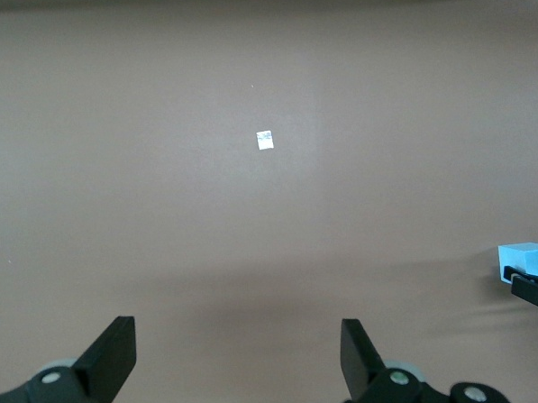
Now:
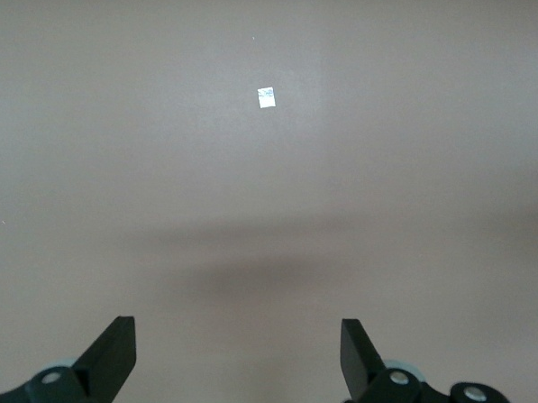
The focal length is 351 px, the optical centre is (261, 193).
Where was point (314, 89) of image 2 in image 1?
[309, 132]
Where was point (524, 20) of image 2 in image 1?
[501, 67]
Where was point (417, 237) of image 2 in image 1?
[416, 273]
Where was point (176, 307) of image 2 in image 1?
[176, 347]
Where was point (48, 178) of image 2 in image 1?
[55, 218]
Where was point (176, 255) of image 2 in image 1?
[177, 293]
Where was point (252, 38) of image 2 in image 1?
[251, 86]
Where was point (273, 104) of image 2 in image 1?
[271, 146]
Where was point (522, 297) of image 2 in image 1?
[527, 334]
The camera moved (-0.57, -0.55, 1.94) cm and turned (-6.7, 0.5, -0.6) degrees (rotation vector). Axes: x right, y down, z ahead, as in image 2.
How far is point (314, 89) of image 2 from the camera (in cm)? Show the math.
Same point in image 1: (309, 132)
Lens distortion: small
Corrected for the turn = (309, 132) rotated by (6.7, -0.5, 0.6) degrees = (308, 89)
Parallax in x = 308 - 314 = -6 px, too small to triangulate
Depth ≈ 55.5 cm
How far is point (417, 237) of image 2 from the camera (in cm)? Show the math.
Same point in image 1: (416, 273)
Lens distortion: small
Corrected for the turn = (416, 273) rotated by (6.7, -0.5, 0.6) degrees = (409, 232)
Parallax in x = 409 - 417 = -8 px, too small to triangulate
Depth ≈ 58.9 cm
